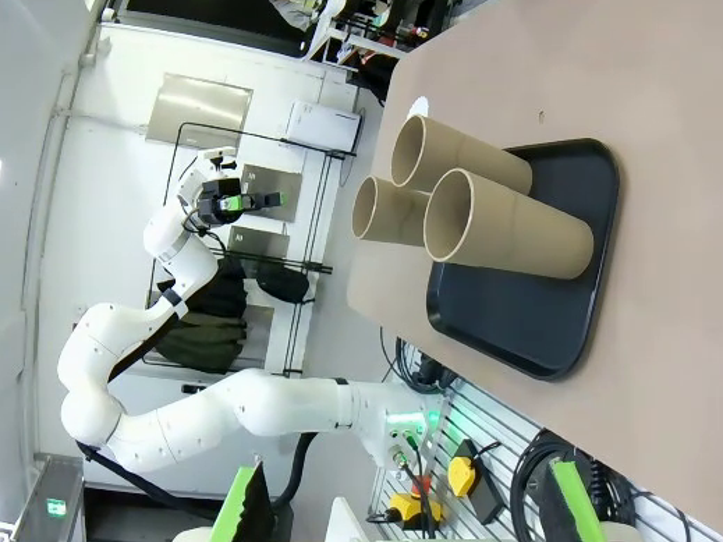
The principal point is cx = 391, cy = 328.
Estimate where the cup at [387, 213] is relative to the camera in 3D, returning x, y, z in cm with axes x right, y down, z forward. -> (-0.5, -14.9, 62.4)
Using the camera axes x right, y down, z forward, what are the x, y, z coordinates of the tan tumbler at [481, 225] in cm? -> (7.5, -9.0, 41.1)
